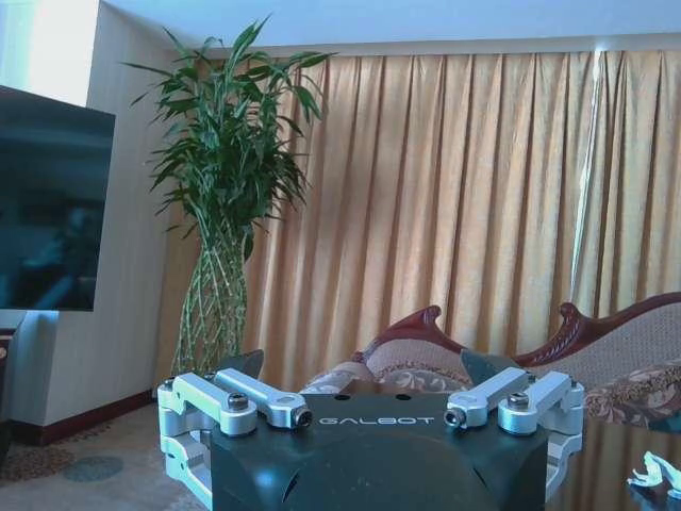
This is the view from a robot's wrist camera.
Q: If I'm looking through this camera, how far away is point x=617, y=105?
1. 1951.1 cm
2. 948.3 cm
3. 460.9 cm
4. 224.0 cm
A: 4
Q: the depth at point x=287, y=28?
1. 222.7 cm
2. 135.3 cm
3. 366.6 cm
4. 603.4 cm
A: 1
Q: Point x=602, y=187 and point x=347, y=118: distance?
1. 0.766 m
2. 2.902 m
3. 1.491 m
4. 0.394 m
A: 3
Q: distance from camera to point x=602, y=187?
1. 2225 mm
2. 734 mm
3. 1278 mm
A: 1
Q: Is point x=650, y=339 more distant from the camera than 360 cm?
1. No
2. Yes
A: 1
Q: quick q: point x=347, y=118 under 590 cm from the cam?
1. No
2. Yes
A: 2
